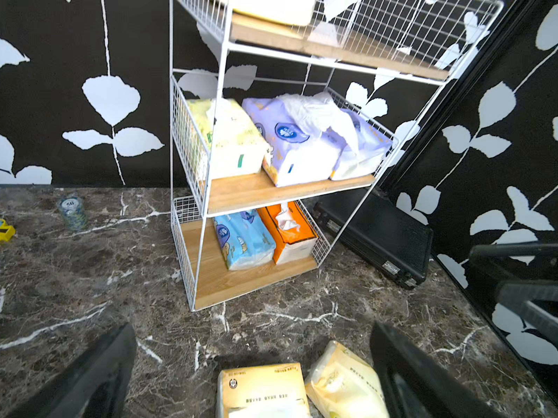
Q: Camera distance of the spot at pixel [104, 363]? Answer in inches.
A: Maybe 2.7in.
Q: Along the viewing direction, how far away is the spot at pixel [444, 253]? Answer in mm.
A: Around 792mm.
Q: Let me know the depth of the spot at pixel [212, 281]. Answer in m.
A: It's about 0.453m away.
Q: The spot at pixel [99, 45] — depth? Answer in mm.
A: Somewhere near 380mm.
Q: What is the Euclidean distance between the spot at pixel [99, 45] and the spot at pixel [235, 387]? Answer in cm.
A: Approximately 56.7cm.
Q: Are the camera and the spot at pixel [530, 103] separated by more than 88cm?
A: No.
